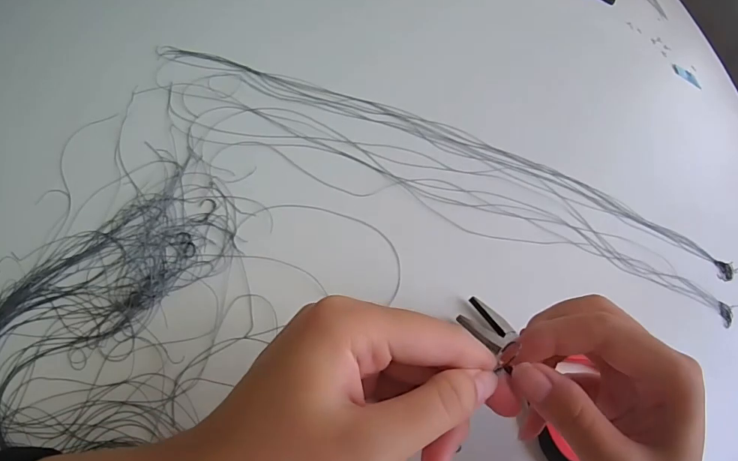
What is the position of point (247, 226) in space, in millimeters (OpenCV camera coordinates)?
(-68, -3, 254)

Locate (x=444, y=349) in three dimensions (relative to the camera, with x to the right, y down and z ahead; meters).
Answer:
(0.025, 0.038, 0.144)

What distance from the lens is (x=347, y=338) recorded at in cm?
13.1

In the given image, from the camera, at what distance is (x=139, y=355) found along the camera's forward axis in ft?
0.674

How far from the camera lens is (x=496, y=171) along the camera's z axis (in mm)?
310

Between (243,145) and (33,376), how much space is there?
0.185 metres

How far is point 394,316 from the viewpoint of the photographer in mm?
143

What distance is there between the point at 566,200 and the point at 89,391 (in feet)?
1.071

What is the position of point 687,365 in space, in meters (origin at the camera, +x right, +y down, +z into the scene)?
(0.120, 0.044, 0.137)

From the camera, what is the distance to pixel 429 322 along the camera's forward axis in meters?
0.146

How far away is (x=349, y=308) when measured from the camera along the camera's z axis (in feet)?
0.458

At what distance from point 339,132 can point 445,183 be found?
0.249 ft

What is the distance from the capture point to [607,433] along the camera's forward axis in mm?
133

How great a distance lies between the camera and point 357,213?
271 millimetres

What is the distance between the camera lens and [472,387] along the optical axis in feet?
0.458
